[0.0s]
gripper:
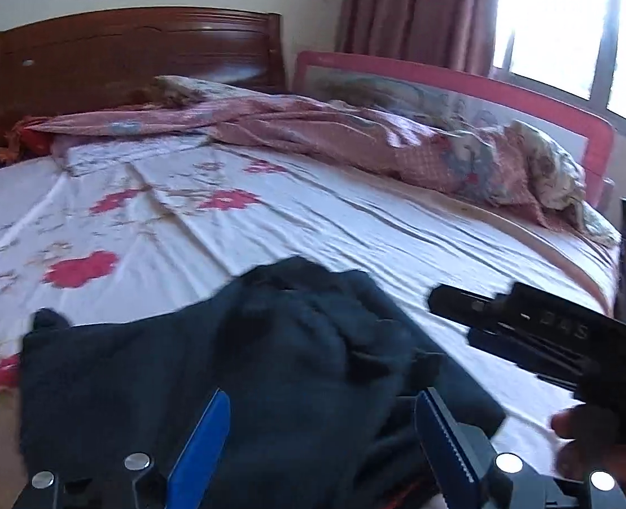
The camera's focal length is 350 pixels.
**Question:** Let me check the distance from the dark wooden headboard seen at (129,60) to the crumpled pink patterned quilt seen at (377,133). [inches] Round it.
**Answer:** 56 inches

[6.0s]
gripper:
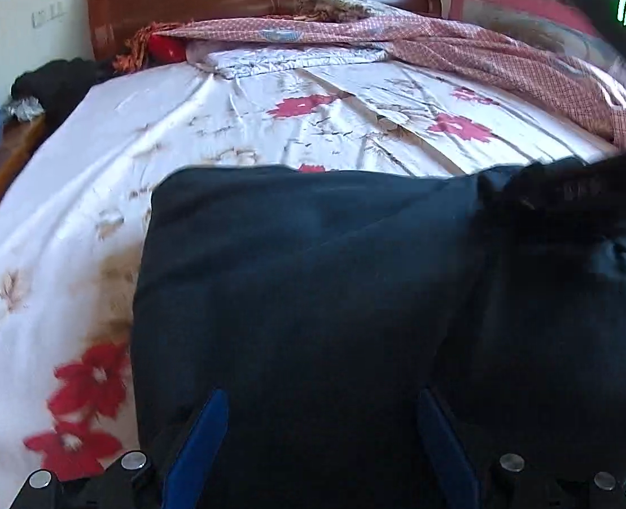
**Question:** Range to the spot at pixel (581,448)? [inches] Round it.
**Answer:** 3 inches

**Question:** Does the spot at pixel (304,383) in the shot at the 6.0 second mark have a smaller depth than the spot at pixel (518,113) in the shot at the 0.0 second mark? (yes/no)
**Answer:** yes

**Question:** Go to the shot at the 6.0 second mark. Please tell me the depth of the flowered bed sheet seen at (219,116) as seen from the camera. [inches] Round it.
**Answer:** 18 inches

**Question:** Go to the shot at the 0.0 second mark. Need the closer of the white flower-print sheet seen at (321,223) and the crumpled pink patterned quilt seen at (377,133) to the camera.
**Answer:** the white flower-print sheet

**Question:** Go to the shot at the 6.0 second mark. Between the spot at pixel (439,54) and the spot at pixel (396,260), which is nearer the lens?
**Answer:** the spot at pixel (396,260)

